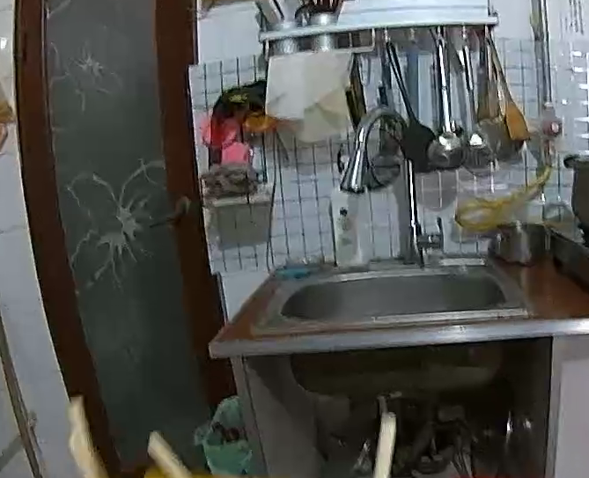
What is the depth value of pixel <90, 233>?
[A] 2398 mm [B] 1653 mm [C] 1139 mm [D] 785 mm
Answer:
B
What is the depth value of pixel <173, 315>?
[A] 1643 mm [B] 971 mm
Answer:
A
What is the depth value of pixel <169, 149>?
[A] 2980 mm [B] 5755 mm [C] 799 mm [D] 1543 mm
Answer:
D
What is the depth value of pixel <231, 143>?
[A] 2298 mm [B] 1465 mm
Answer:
B
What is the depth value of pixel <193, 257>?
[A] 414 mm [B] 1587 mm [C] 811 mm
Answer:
B
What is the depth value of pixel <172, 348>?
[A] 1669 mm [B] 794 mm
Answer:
A
